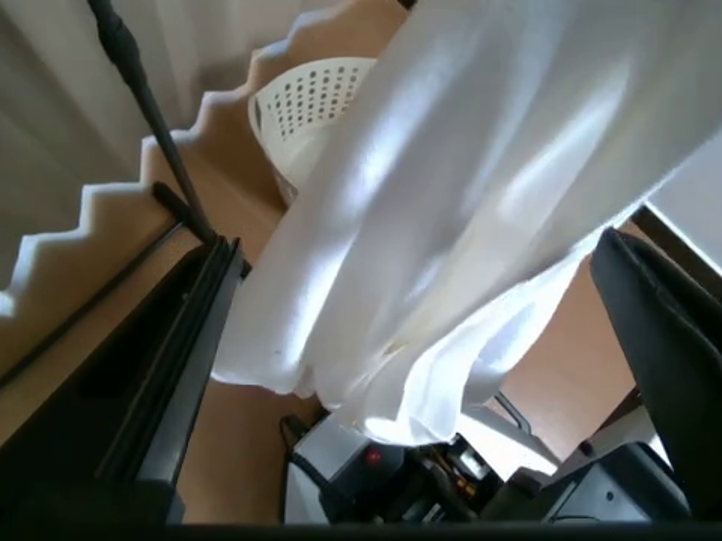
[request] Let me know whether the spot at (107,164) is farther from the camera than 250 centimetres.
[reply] no
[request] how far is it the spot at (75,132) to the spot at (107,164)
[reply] approximately 17.3 centimetres
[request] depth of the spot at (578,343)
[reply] approximately 142.6 centimetres
